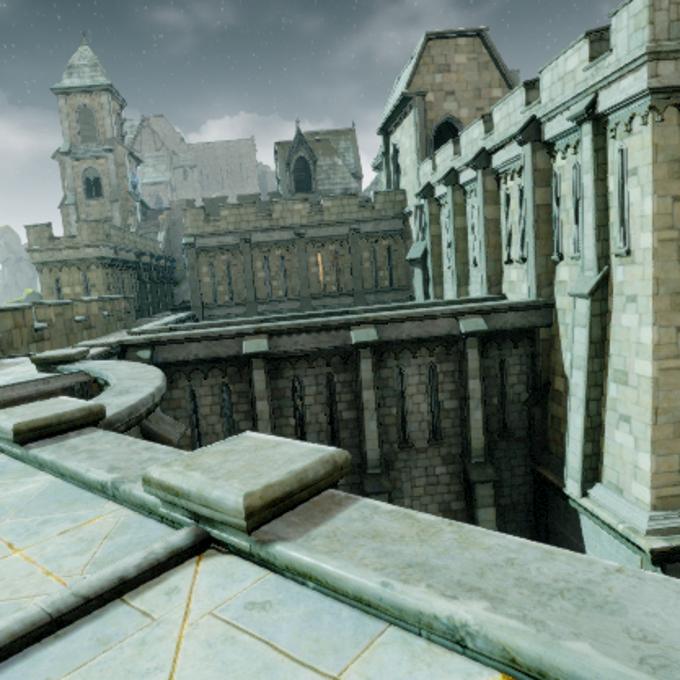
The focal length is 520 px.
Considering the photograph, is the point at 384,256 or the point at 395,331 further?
the point at 384,256

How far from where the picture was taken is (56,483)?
410 centimetres

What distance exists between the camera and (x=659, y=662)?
1754 mm

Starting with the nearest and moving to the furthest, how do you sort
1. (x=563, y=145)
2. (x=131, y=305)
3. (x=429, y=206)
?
(x=563, y=145)
(x=429, y=206)
(x=131, y=305)

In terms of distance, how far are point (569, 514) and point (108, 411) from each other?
14081 millimetres

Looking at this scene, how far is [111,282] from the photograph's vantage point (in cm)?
3013

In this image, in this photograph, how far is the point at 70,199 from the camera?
159 feet

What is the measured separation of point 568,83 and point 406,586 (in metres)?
15.6

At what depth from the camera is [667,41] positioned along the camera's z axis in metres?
11.6

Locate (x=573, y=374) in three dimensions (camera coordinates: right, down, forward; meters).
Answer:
(6.20, 0.93, 14.63)

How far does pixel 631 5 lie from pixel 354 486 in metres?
14.0

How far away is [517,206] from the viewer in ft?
59.8

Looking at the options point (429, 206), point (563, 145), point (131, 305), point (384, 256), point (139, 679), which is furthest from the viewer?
point (384, 256)

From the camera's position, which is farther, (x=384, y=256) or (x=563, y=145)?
(x=384, y=256)

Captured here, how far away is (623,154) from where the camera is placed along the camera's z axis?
42.8 ft

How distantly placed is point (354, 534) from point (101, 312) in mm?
24707

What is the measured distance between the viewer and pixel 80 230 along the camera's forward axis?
27862mm

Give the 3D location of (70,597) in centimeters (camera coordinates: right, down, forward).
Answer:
(-127, 121, 234)

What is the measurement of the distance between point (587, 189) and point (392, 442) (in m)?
8.85

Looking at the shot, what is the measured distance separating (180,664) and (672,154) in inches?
547

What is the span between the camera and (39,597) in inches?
99.0

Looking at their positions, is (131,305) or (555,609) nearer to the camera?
(555,609)

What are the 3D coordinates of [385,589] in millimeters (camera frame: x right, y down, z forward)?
(185, 1057, 2225)
